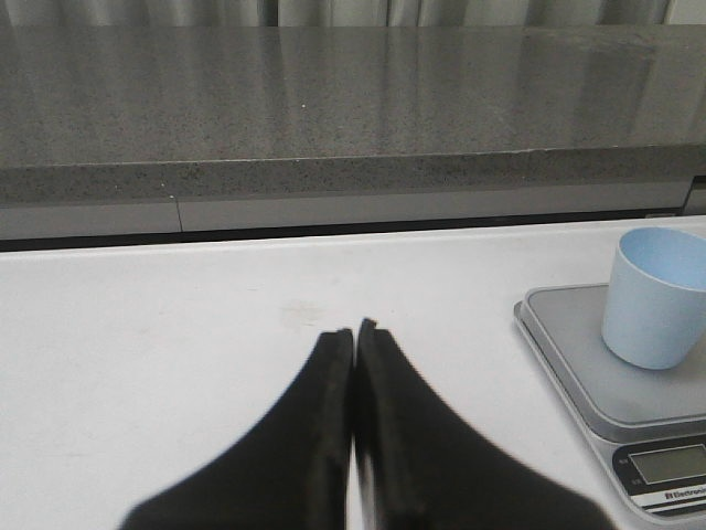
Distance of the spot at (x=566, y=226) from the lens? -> Estimated at 0.629m.
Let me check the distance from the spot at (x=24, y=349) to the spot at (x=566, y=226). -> Around 0.558m, point to point.
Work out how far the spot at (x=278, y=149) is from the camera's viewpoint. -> Looks like 0.565m.
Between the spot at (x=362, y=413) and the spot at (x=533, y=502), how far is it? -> Just about 0.046m.
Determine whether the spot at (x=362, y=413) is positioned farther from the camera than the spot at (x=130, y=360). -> Nope
